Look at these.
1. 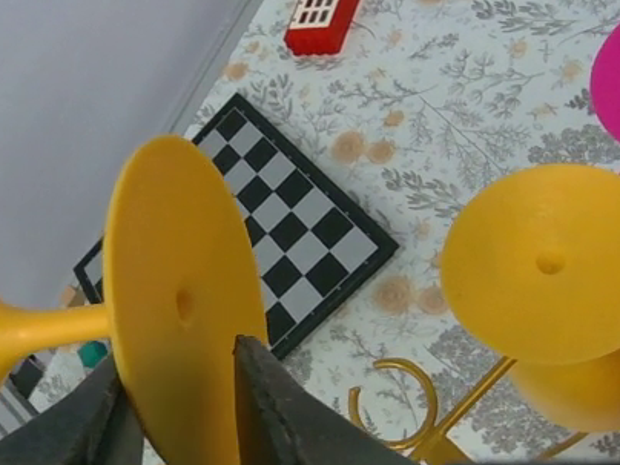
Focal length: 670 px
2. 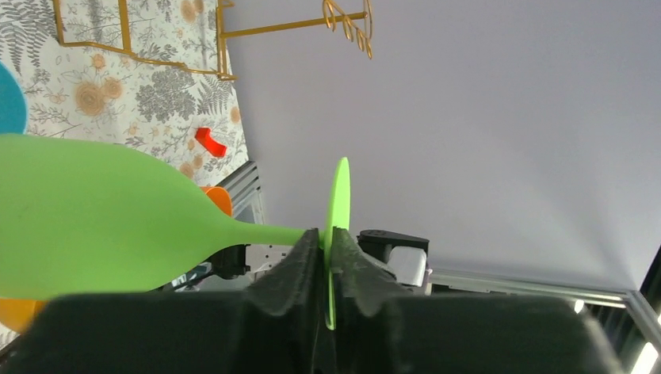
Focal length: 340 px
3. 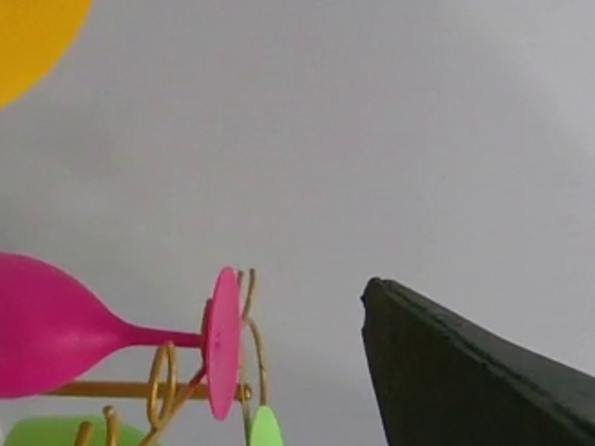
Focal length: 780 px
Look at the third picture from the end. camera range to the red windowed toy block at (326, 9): 796 millimeters
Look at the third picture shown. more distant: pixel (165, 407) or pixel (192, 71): pixel (192, 71)
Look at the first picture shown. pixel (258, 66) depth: 862 millimeters
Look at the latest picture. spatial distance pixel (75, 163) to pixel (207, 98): 145 millimeters
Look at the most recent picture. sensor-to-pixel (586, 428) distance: 83 millimeters
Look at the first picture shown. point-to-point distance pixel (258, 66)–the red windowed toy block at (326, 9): 116 millimeters
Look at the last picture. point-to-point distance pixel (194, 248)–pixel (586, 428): 662 millimeters
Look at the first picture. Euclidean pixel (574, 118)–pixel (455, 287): 437 millimeters
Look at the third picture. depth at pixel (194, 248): 733 millimeters
